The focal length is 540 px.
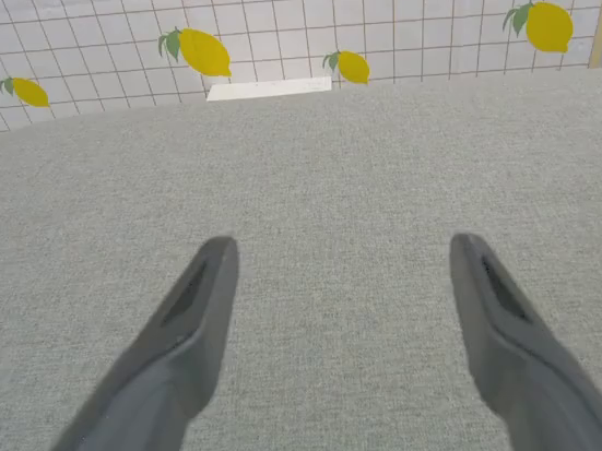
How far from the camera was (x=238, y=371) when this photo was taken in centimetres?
23.4

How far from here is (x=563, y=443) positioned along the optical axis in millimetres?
63

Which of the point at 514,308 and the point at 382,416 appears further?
the point at 382,416

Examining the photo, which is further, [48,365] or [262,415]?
[48,365]

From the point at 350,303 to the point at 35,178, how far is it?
0.875 ft

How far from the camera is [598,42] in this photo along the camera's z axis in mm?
898

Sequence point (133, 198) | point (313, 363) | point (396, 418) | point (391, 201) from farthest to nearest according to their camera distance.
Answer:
point (133, 198) > point (391, 201) > point (313, 363) > point (396, 418)

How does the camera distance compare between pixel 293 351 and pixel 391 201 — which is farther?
pixel 391 201

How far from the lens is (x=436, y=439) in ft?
0.659

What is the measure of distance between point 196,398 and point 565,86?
409 millimetres

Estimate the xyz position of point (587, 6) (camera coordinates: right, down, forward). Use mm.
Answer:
(480, -370, 858)

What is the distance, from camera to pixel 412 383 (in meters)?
0.218

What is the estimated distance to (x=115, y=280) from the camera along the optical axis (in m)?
0.290

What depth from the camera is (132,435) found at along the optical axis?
0.067m

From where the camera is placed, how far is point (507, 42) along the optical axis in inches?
35.72

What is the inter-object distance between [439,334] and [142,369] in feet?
0.592

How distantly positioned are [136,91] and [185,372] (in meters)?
1.005

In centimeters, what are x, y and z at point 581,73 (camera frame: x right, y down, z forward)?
(23.0, -12.5, 42.2)

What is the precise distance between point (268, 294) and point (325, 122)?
0.566 feet

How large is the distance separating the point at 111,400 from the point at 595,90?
42.5 centimetres

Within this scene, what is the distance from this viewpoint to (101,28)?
3.040 feet

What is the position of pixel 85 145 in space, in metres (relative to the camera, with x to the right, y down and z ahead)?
(-0.167, -0.063, 0.419)

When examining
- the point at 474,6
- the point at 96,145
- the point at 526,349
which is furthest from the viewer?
the point at 474,6
